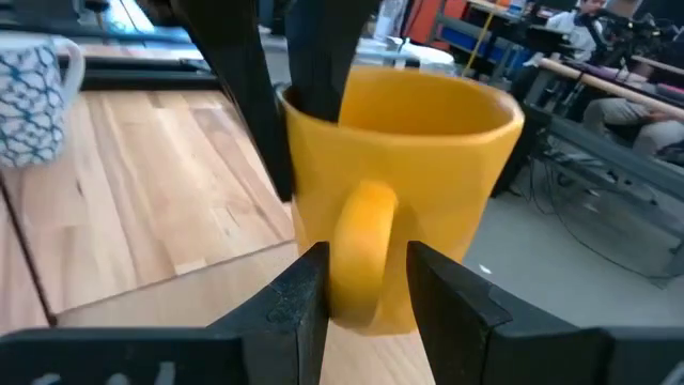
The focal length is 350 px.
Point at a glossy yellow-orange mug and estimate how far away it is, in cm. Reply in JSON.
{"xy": [398, 167], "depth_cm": 10.1}
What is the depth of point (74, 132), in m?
0.37
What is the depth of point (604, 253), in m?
2.08
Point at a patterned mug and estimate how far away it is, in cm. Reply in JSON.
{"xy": [36, 96], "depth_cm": 28.1}
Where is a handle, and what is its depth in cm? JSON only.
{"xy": [359, 245], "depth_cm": 9.1}
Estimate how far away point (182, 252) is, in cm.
27.6
